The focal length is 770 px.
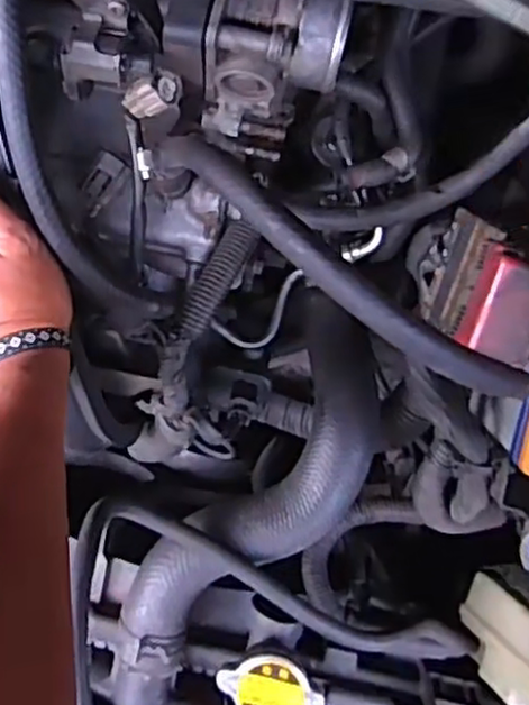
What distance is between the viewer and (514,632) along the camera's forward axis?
0.570 meters

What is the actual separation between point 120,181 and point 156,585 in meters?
0.261

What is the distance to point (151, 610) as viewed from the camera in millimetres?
533

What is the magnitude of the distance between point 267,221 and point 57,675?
0.581ft

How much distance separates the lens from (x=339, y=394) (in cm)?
53.5

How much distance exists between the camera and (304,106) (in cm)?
54.5

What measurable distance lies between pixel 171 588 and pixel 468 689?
0.745 feet

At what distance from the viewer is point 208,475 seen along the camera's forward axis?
0.728 m

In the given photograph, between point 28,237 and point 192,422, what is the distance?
168mm

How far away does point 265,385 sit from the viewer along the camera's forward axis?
0.553 metres

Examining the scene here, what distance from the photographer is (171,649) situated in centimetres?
53.8

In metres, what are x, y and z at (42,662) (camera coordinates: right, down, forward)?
(-0.076, 0.100, 0.280)

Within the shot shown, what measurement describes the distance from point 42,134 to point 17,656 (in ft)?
1.034

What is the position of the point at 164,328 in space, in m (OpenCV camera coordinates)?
(-0.062, -0.018, 0.471)

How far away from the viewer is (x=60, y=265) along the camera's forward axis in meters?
0.402

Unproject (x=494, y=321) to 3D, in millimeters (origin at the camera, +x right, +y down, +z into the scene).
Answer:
(116, -20, 411)

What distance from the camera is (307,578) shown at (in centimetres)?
62.1
